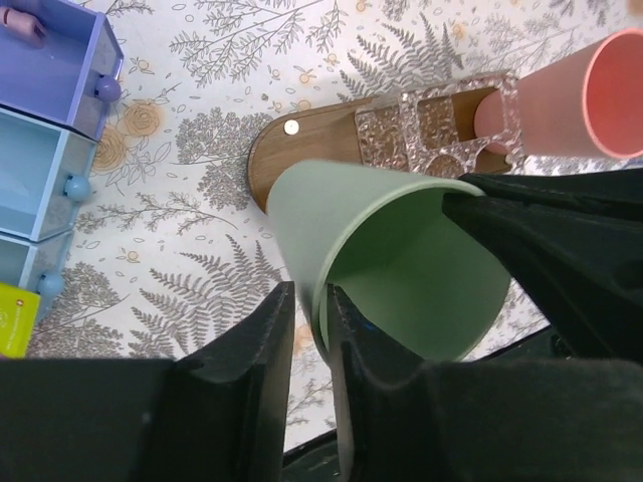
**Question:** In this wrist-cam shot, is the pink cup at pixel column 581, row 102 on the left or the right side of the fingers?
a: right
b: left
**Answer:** a

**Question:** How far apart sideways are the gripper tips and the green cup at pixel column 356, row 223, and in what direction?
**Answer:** right 0.6 inches

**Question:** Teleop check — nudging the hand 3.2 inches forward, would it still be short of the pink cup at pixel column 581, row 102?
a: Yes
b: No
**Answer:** a

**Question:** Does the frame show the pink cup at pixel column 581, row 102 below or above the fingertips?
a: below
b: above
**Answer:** b

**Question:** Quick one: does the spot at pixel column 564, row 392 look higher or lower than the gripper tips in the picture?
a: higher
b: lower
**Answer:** b

